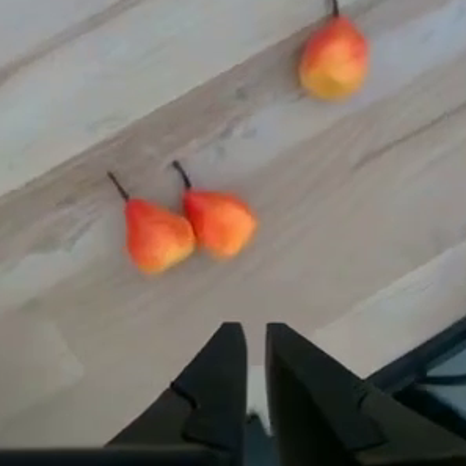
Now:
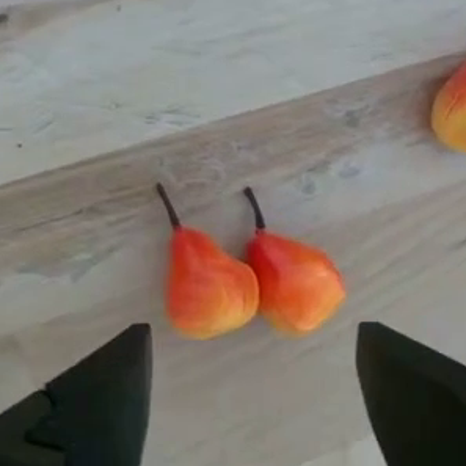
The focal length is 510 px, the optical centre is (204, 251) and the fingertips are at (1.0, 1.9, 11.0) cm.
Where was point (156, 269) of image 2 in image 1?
[120, 233]
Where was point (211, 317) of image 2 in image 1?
[157, 257]
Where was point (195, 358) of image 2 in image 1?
[163, 292]
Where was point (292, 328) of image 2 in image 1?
[221, 254]
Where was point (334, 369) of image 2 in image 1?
[276, 282]
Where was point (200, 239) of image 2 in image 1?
[143, 205]
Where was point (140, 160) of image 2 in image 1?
[93, 159]
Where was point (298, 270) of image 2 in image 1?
[217, 213]
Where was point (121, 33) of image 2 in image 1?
[59, 74]
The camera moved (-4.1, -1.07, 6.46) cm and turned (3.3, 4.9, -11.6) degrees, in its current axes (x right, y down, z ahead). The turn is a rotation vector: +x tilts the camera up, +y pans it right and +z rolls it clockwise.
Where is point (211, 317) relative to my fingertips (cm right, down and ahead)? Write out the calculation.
In image 1: (157, 257)
Lens distortion: small
Without the rotation = (157, 257) rotated by (-3.3, -4.9, 11.6) degrees = (109, 272)
Parallax in x = 109 - 211 = -102 px
Pixels from centre = 109 - 204 = -95 px
Depth = (focal length × move right - pixels from centre × move ahead) / parallax = (510 × (-4.1) - (-95) × 6.46) / (-102) = (-2091 - (-613.7)) / (-102) = -1477.3 / (-102) = 14.5 cm
Right of the camera = (x - centre x) × depth / focal length = (211 - 204) × 14.5 / 510 = 0.2 cm
Down from the camera = (y - centre y) × depth / focal length = (317 - 251) × 14.5 / 510 = 1.9 cm
From the fingertips = (right, down, depth) - fingertips = (0.2, 1.9, 14.5) - (1.0, 1.9, 11.0) = (-0.8, 0.0, 3.5) cm
Would the fingertips close on that exact spot? no
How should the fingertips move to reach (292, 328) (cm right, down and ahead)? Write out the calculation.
In image 1: (221, 254)
Lens distortion: small
Without the rotation = (221, 254) rotated by (-3.3, -4.9, 11.6) degrees = (174, 282)
Parallax in x = 174 - 292 = -118 px
Pixels from centre = 174 - 204 = -30 px
Depth = (focal length × move right - pixels from centre × move ahead) / parallax = (510 × (-4.1) - (-30) × 6.46) / (-118) = (-2091 - (-193.8)) / (-118) = -1897.2 / (-118) = 16.1 cm
Right of the camera = (x - centre x) × depth / focal length = (292 - 204) × 16.1 / 510 = 2.8 cm
Down from the camera = (y - centre y) × depth / focal length = (328 - 251) × 16.1 / 510 = 2.4 cm
From the fingertips = (right, down, depth) - fingertips = (2.8, 2.4, 16.1) - (1.0, 1.9, 11.0) = (1.8, 0.5, 5.1) cm
Would the fingertips close on that exact spot? no
